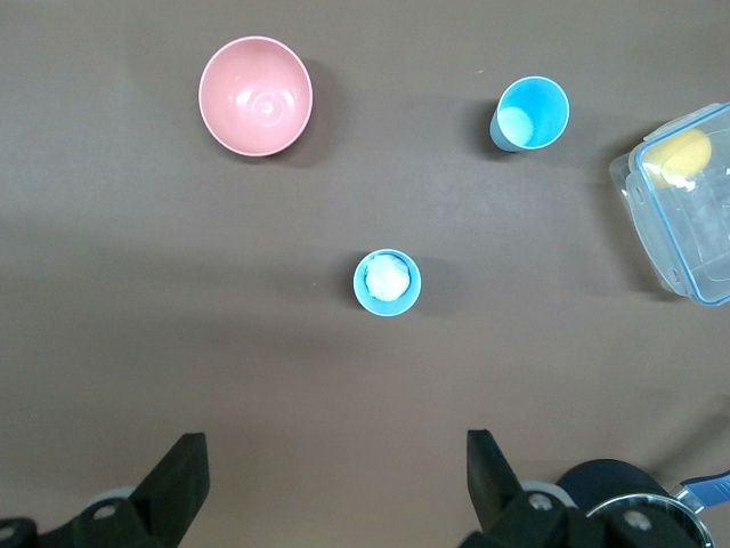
From the lens, the paler cup near <386, 283> is about 56.0 cm away.
The scene depth at the surface at <608, 231> is 55.9 cm.
The surface at <225, 432> sits 61.5 cm from the camera.
The paler cup near <386, 283> and the surface at <335, 222> are 10.3 cm apart.
From the viewpoint of this photo, the surface at <463, 112> is 55.0 cm away.
